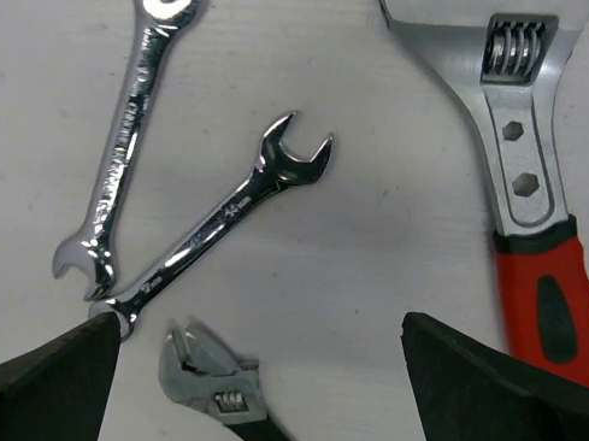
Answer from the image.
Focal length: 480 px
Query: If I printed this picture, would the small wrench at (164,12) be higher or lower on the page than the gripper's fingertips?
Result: Higher.
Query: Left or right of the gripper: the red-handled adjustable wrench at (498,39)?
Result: Right.
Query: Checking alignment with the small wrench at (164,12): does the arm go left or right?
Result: Left.
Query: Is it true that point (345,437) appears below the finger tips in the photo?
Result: Yes.
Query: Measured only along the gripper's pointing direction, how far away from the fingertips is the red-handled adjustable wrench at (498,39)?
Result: 7.5 centimetres.
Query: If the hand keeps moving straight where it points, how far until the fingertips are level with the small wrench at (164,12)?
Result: 10.7 centimetres.
